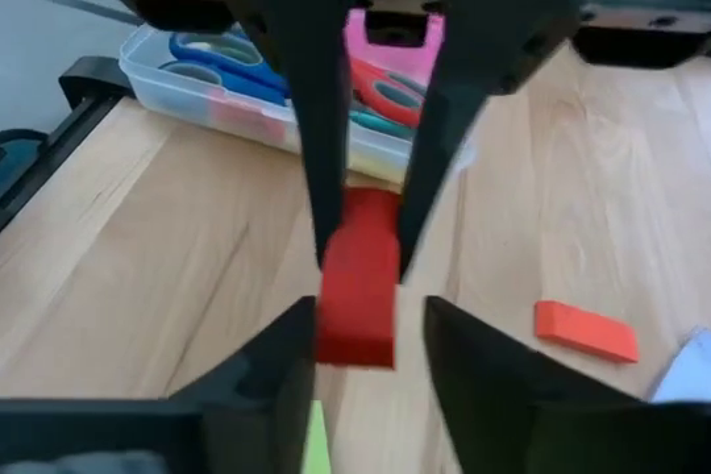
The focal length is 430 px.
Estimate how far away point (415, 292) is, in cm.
22.1
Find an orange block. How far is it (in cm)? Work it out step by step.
Pixel: (583, 329)
Endpoints: (534, 314), (638, 348)
Size in pixels = sqrt((638 - 534)^2 + (348 - 314)^2) = 109 px
Real size: about 5.3 cm
Distance from the camera = focal length * real size / size in pixels = 430 * 5.3 / 109 = 20.9 cm
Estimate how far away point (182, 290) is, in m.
0.205
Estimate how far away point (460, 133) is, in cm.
10.9
